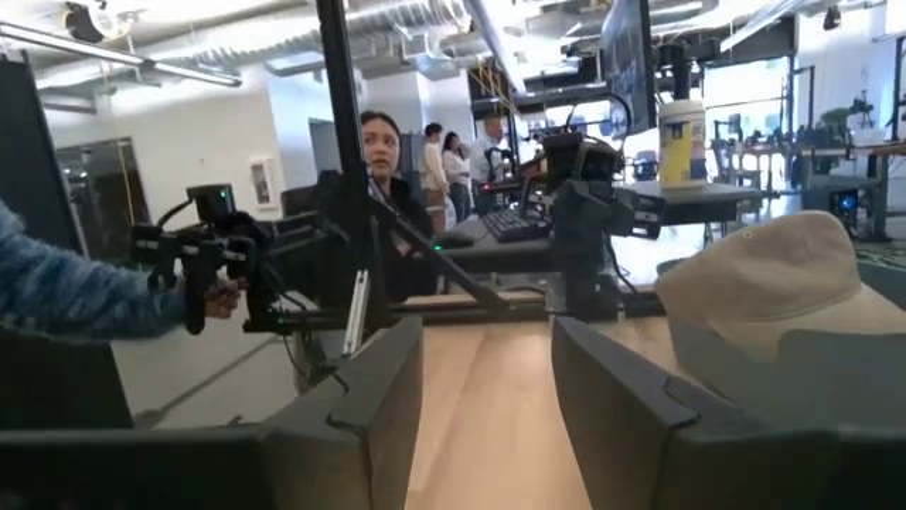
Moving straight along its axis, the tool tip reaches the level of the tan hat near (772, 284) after 27.7 cm.
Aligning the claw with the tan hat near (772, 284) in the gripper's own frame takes 27.6 cm right and 10.9 cm down.
